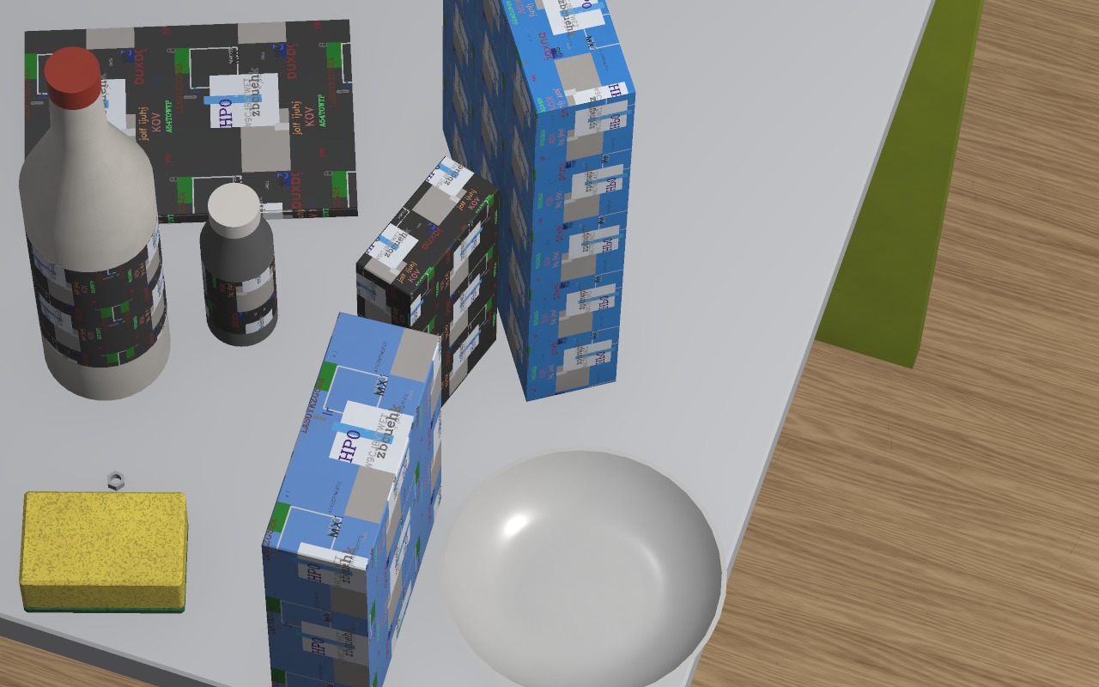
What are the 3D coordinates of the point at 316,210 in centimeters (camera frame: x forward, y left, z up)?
(276.8, 14.2, 8.1)

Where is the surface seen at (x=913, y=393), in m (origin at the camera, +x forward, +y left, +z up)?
(3.564, -0.285, -0.039)

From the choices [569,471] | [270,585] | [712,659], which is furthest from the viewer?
[712,659]

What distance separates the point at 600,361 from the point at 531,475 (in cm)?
8.3

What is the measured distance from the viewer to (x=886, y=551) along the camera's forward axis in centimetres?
349.5

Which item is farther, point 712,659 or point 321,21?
point 712,659

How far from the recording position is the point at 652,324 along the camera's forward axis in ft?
8.998

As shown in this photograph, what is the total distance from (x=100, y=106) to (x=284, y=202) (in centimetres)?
29.5

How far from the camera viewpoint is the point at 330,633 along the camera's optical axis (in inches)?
99.11

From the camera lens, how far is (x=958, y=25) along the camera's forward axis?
3161 mm

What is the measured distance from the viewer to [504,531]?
2660 mm

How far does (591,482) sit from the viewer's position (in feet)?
8.761

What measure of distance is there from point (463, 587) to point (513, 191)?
236mm

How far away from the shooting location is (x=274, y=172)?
9.119 ft

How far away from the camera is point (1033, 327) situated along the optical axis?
3596 mm

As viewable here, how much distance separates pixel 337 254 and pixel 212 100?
0.132 meters

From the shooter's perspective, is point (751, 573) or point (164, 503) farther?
point (751, 573)

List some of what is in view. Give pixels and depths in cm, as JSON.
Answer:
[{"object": "sponge", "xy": [104, 552], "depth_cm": 261.5}]
